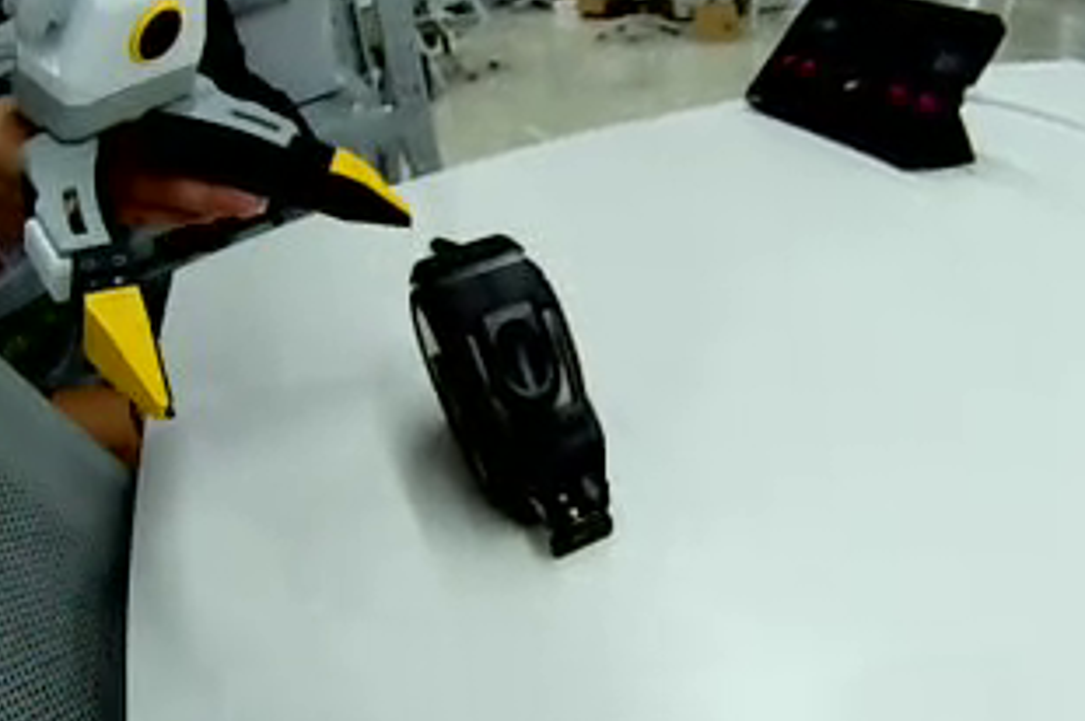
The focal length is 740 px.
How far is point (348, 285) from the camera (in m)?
0.42
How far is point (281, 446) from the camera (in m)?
0.30
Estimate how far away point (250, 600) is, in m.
0.23
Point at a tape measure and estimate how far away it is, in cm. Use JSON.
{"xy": [505, 379], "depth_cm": 23.7}
